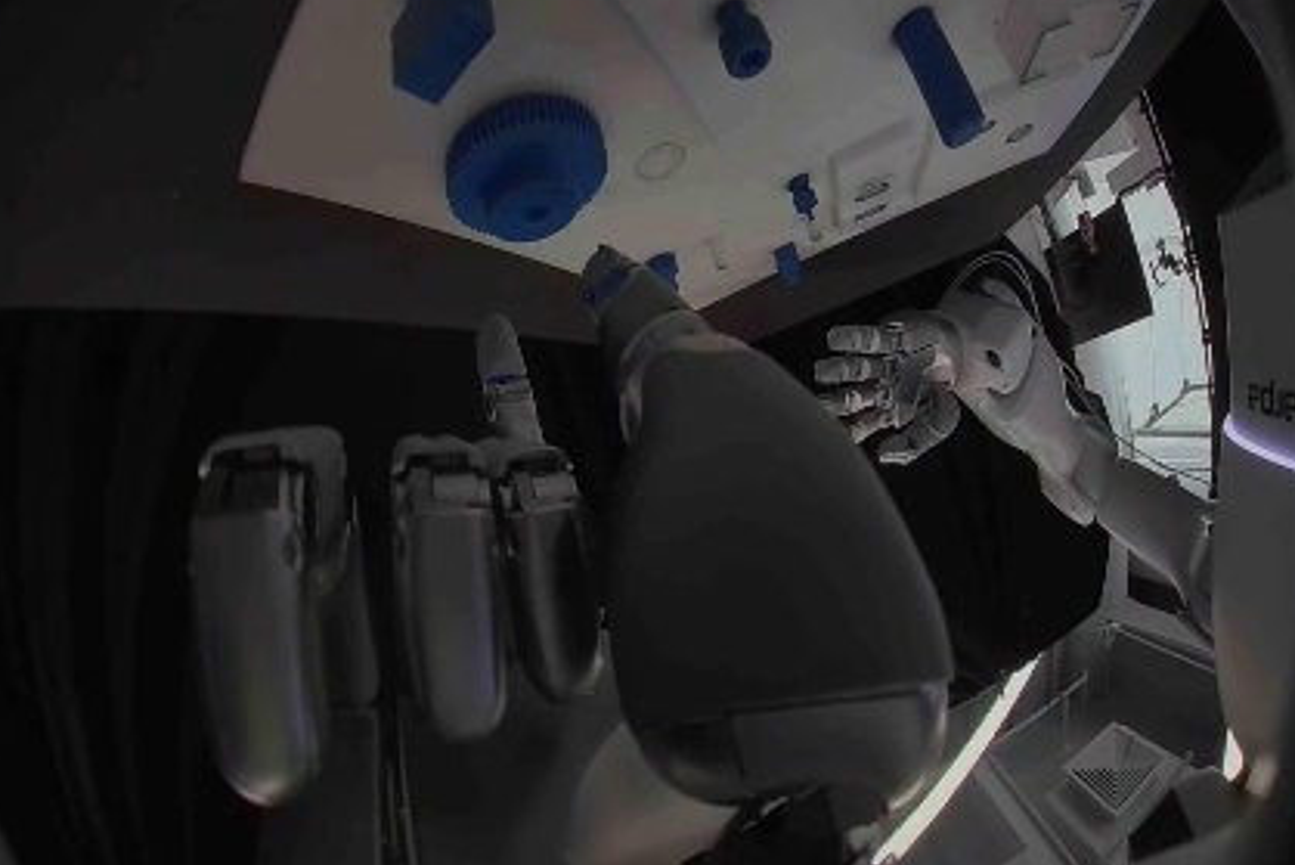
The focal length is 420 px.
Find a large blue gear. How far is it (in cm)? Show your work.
Position in the image: (525, 165)
Edge pixels: (526, 94), (526, 240)
Size in pixels = 240 - 94 = 146 px
Actual size ≈ 4.6 cm
Depth = focal length × actual size / size in pixels = 420 × 4.6 / 146 = 13.2 cm
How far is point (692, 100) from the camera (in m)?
0.122
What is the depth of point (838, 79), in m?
0.121
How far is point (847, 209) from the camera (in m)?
0.252
